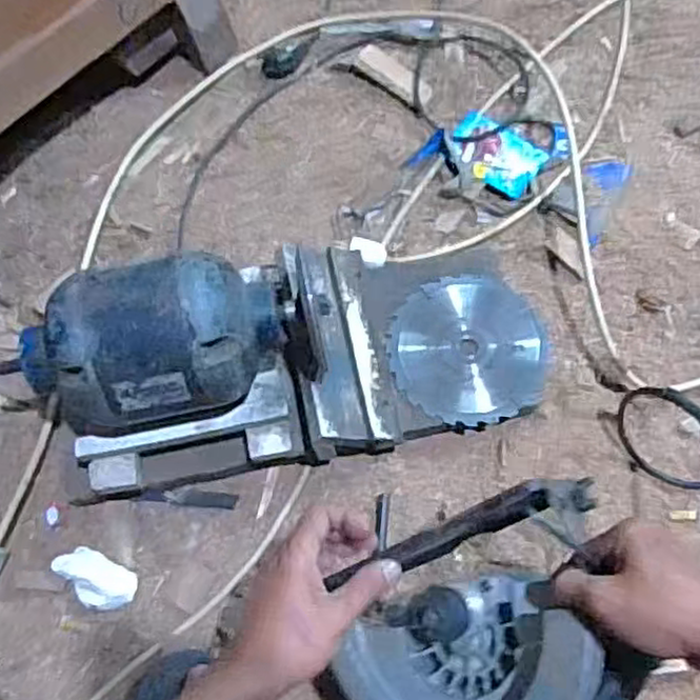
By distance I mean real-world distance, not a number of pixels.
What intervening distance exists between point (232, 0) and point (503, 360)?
2.070ft

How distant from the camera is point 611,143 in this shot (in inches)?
36.46

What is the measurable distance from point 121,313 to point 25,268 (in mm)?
351

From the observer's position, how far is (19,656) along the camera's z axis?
724 mm

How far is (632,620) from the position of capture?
420 millimetres

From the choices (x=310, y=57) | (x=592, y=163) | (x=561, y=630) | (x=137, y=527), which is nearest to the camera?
(x=561, y=630)

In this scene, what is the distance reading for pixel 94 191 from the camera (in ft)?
3.019

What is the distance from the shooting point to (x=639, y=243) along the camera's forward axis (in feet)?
2.831

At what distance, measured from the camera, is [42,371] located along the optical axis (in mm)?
645

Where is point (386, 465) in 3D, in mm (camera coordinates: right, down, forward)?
(40, 125, 786)

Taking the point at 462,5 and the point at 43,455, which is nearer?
the point at 43,455

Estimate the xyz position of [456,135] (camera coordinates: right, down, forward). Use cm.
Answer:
(13.1, -26.2, 92.4)

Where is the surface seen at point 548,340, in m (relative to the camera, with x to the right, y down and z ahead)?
(0.221, -0.010, 0.813)

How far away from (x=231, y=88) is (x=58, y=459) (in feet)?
1.695

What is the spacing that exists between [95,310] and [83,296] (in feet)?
0.054

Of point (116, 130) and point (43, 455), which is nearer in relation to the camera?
point (43, 455)

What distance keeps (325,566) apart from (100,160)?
2.054ft

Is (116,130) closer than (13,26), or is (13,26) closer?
(13,26)

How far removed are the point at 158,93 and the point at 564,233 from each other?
21.55 inches

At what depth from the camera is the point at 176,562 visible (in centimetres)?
75.4

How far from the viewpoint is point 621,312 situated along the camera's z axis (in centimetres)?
83.3

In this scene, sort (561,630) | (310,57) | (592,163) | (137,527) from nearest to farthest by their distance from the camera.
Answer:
1. (561,630)
2. (137,527)
3. (592,163)
4. (310,57)

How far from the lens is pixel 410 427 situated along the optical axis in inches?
29.66
